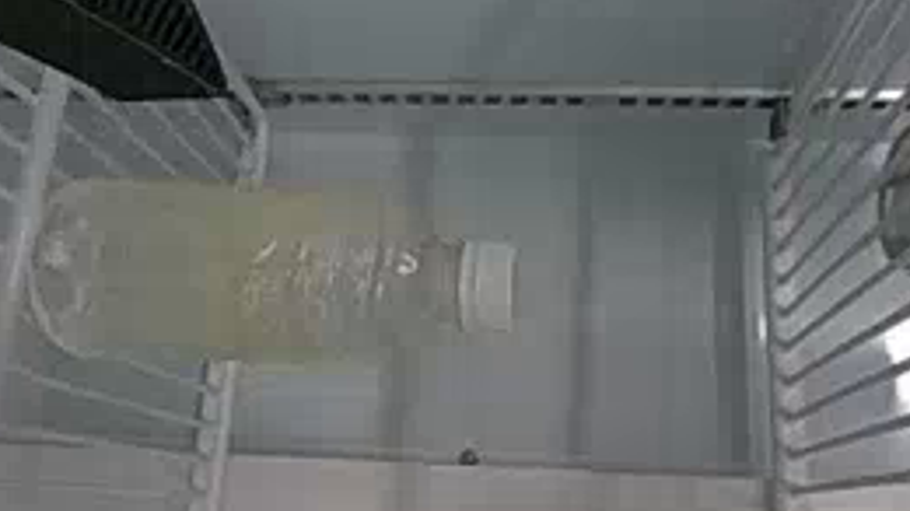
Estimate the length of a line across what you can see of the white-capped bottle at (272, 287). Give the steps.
Physical size ≈ 5.4 cm
Edges: (269, 357), (278, 186)
Size in pixels = √((278 − 269)² + (357 − 186)²) = 171 px
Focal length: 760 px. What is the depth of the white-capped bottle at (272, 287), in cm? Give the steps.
Depth = focal length × physical size ÷ size in pixels = 760 × 5.4 ÷ 171 = 24.0 cm
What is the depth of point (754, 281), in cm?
41.1
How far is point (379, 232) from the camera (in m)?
0.236
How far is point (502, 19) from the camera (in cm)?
33.9
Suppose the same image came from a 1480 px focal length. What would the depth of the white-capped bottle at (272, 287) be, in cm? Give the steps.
Depth = focal length × physical size ÷ size in pixels = 1480 × 5.4 ÷ 171 = 46.7 cm
